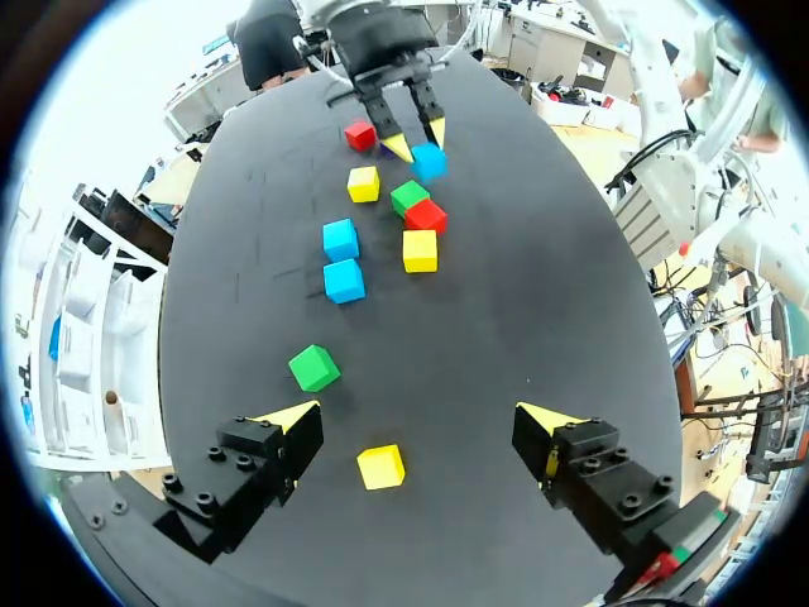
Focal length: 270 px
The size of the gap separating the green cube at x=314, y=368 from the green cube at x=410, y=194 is 15.3 centimeters.
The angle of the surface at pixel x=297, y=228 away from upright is 90 deg.
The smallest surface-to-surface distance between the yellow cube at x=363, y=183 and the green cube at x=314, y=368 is 17.1 centimeters.
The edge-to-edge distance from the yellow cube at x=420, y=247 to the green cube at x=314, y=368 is 10.5 centimeters.
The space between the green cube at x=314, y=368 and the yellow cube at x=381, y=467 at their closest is 6.6 centimeters.
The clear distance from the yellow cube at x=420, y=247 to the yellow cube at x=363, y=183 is 7.6 centimeters.
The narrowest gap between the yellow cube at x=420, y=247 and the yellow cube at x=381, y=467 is 16.0 centimeters.
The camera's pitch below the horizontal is 71 deg.
